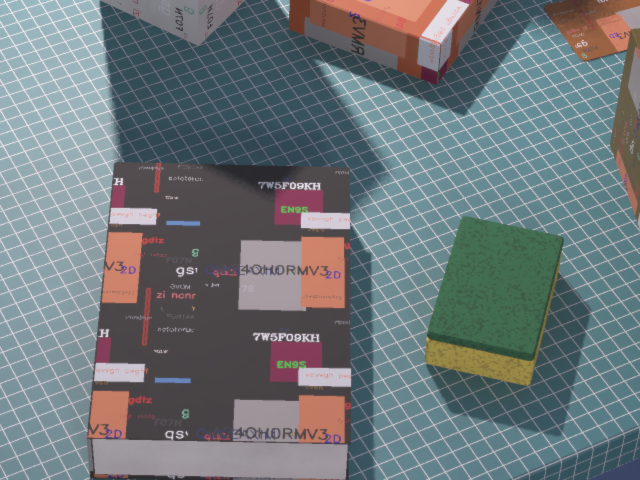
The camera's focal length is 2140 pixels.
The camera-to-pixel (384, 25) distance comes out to 1.263 m.
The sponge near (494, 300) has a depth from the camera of 1.127 m.
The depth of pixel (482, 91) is 1.273 m.
